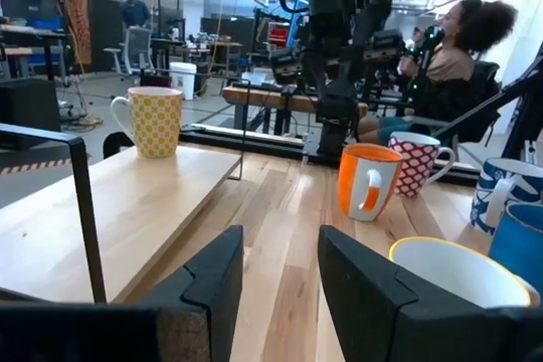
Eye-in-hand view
If the camera wanted to lean toward the orange-patterned mug at (x=370, y=162), which way would it lean, right or left?
Right
If the orange-patterned mug at (x=370, y=162) and the blue mug at (x=533, y=239) swapped places, on which side of the orange-patterned mug at (x=370, y=162) would the blue mug at (x=533, y=239) then be in the image, right or left?
Left
If the camera's view of one object were obstructed by the other after lining them up, which would be doing the obstructing, the orange-patterned mug at (x=370, y=162) or the blue mug at (x=533, y=239)?
The blue mug
Suppose the blue mug at (x=533, y=239) and the orange-patterned mug at (x=370, y=162) were aligned directly in front of the lens, one behind the other. Which would be hidden, the orange-patterned mug at (x=370, y=162) or the blue mug at (x=533, y=239)?
The orange-patterned mug
